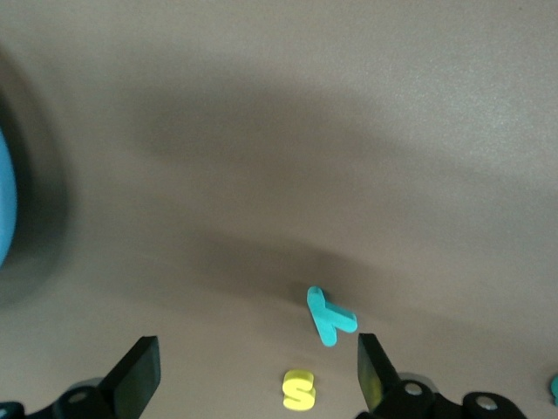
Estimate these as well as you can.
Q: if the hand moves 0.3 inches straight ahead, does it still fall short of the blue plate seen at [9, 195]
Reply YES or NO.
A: YES.
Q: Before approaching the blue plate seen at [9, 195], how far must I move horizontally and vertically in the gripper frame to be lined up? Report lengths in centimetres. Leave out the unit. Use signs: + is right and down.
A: [-13.3, -7.0]
